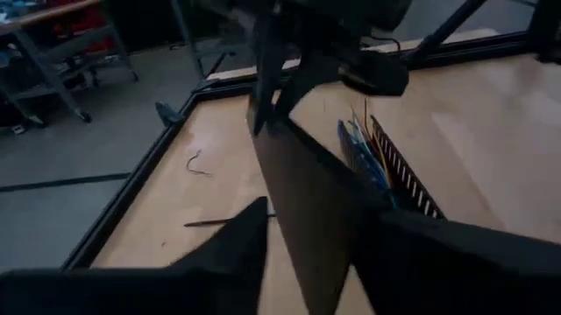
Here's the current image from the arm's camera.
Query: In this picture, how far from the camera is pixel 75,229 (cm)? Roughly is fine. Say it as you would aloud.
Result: One hundred sixty-seven centimetres.
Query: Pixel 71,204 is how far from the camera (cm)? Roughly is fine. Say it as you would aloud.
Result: One hundred eighty-eight centimetres.
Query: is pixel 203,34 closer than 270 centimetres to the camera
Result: No.
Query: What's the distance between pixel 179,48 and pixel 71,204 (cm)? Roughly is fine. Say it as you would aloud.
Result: Three hundred thirty-nine centimetres.
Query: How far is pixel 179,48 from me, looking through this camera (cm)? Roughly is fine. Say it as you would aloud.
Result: Four hundred fifty-four centimetres.
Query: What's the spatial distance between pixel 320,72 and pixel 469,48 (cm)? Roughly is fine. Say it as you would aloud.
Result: Fifty-three centimetres.
